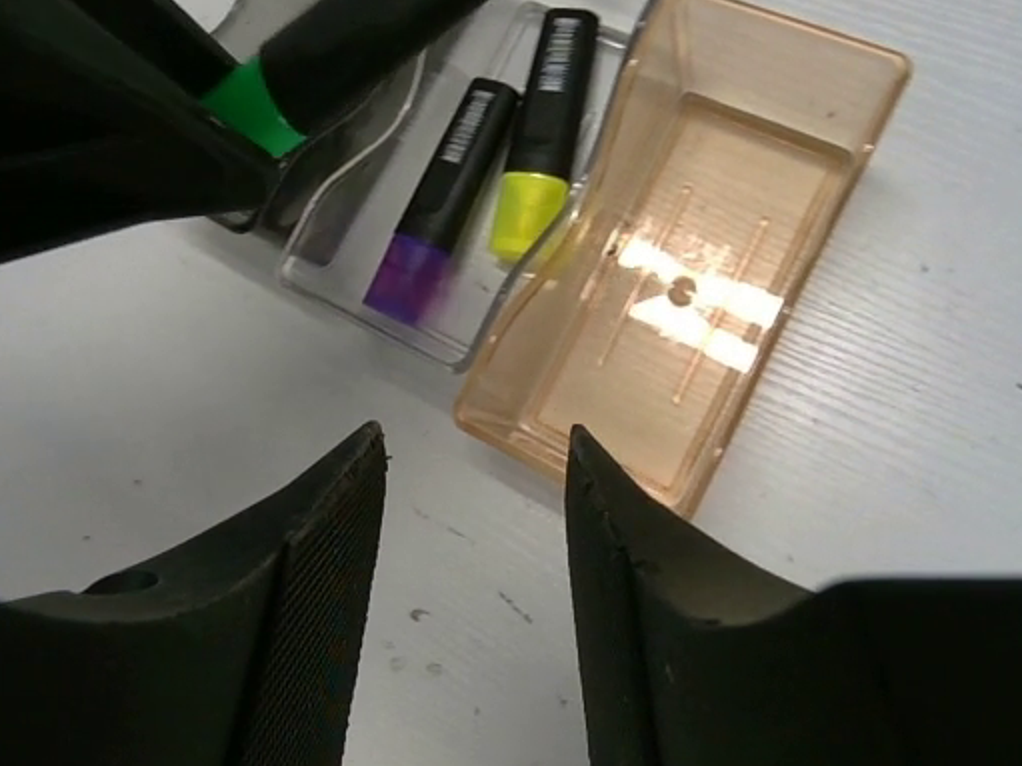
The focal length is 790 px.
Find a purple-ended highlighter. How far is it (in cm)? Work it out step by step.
Pixel: (415, 269)
Opposite edges: (394, 316), (498, 82)
Apparent size = sqrt((498 - 394)^2 + (316 - 82)^2) = 256 px
Physical size ≈ 10.3 cm
Distance from the camera = focal length * physical size / apparent size = 790 * 10.3 / 256 = 31.8 cm
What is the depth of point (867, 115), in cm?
26.5
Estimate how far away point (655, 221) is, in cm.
30.7
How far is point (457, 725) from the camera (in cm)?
29.6
